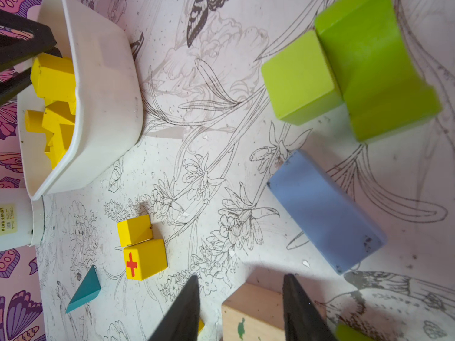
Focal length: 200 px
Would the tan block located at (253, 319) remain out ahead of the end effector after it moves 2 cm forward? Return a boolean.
false
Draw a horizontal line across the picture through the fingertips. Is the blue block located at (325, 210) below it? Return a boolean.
false
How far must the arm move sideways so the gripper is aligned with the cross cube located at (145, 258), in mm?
93 mm left
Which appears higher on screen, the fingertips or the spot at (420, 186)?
the spot at (420, 186)
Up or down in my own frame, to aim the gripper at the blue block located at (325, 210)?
up
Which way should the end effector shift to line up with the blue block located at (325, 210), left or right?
right
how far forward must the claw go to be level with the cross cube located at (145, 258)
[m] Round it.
0.08 m
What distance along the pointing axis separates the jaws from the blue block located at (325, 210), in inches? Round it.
1 in
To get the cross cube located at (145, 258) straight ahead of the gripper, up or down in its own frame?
down
